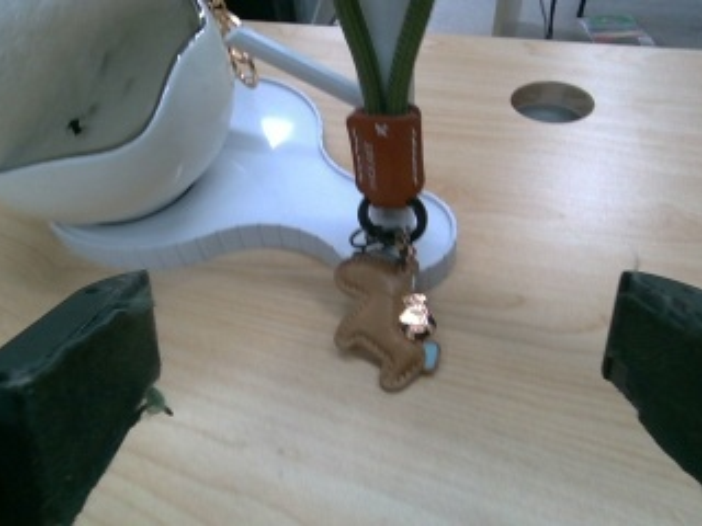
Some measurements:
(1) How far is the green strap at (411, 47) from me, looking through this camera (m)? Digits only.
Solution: 0.147
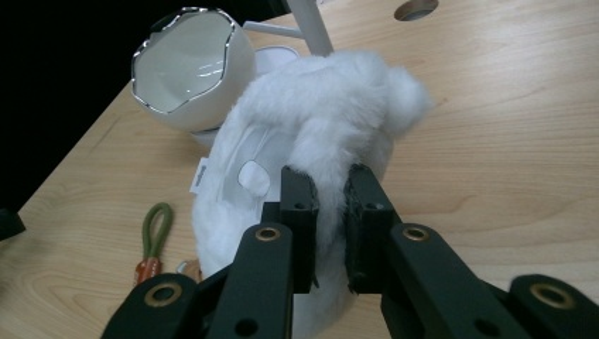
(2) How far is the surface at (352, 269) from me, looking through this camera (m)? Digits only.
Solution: 0.082
